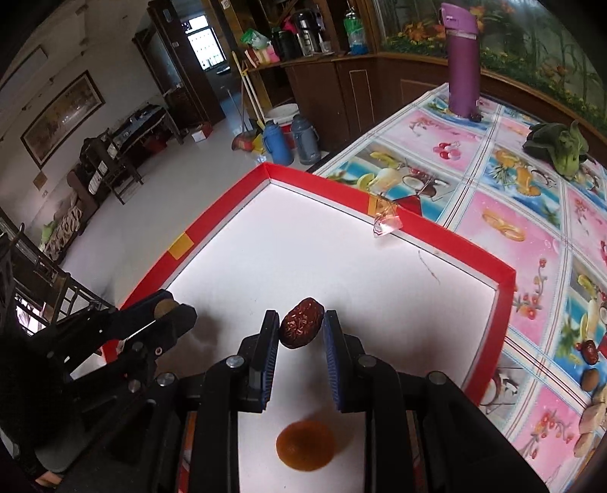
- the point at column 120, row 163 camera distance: 2166mm
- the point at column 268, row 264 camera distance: 188mm
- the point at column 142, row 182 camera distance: 2422mm
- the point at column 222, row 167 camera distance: 1887mm
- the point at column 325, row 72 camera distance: 1003mm
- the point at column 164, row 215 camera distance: 1733mm
